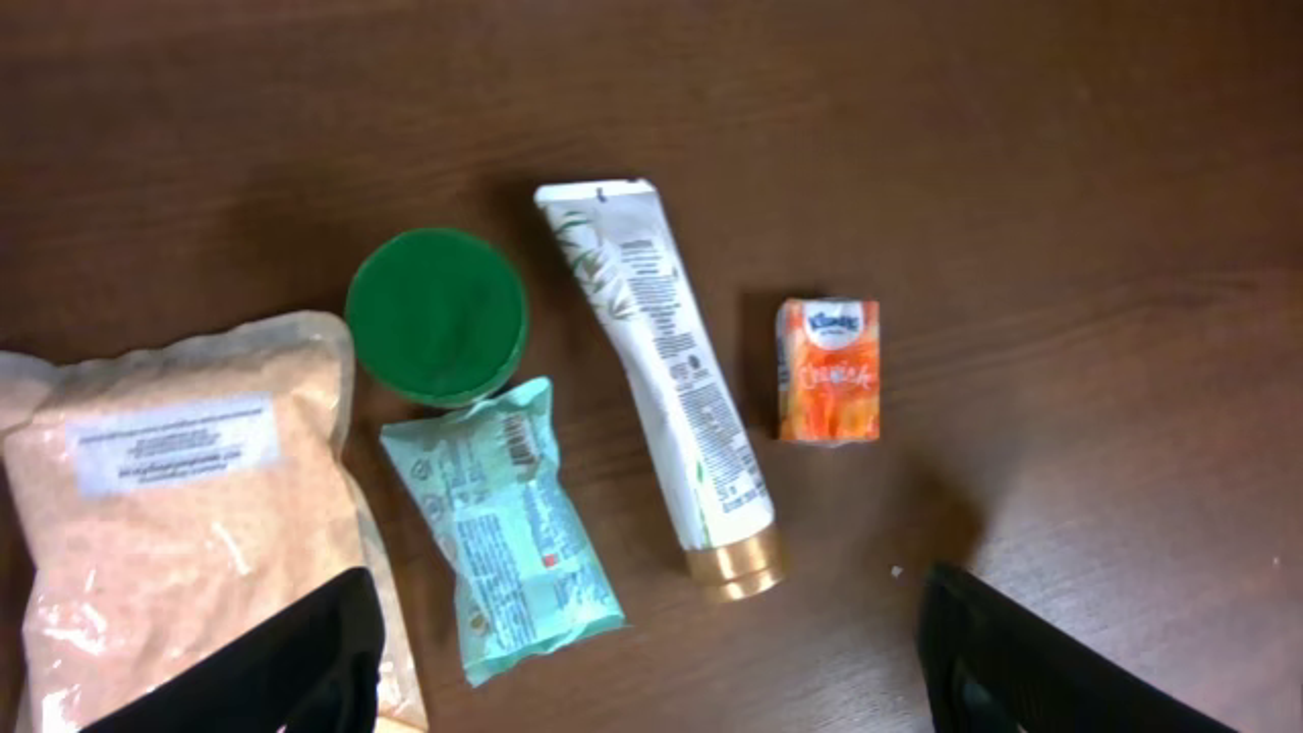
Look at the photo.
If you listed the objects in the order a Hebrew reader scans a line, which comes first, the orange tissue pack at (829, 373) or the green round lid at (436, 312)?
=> the orange tissue pack
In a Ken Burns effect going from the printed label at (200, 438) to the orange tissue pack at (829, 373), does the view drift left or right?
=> right
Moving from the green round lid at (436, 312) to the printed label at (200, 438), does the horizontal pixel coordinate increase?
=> no
